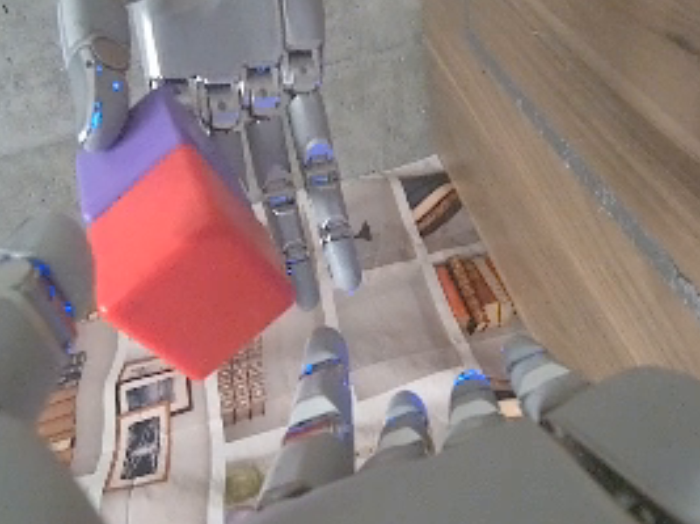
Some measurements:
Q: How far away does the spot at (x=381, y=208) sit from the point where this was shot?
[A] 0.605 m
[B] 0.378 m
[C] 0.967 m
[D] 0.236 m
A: C
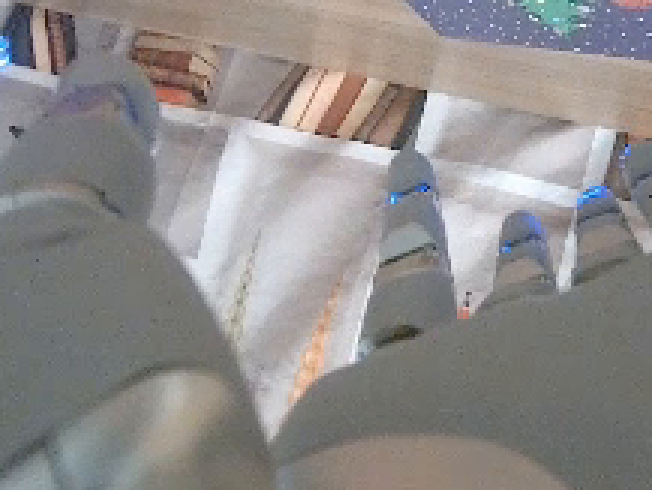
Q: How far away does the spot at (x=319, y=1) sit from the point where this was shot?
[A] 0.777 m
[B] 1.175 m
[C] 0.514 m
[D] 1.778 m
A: C
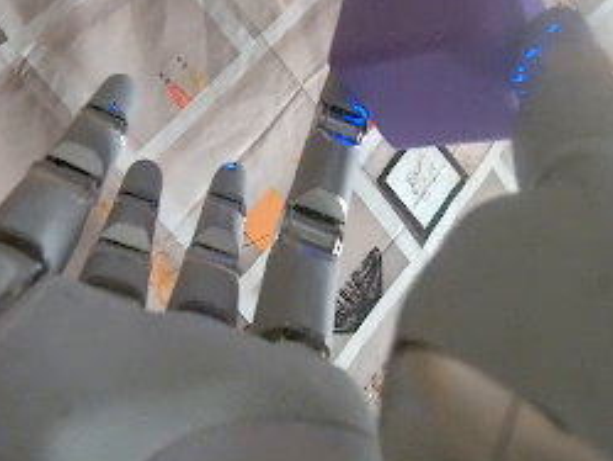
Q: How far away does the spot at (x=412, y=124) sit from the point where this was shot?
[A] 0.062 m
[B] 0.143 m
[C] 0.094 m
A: B
